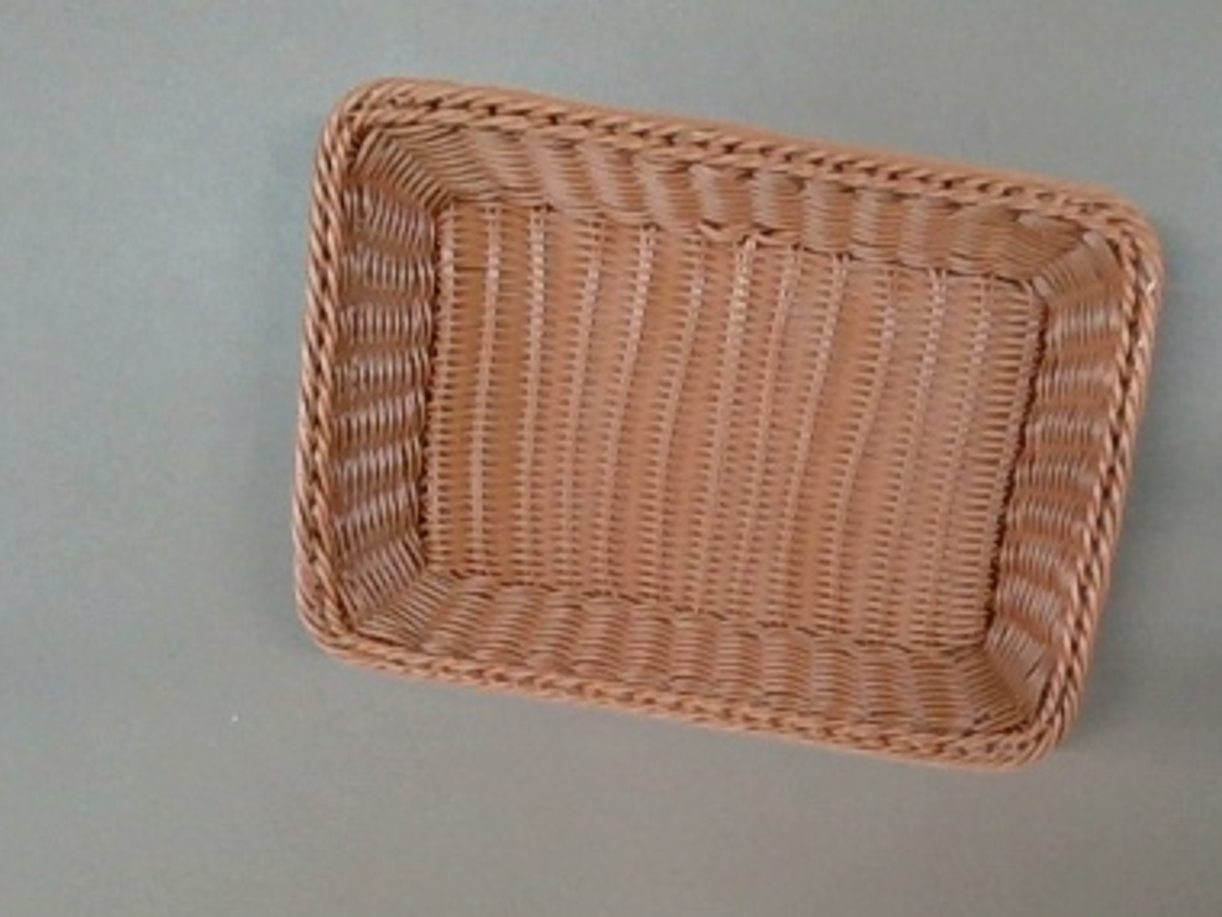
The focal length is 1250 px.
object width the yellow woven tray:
24.1 cm
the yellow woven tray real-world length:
34.5 cm
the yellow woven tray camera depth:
57.2 cm
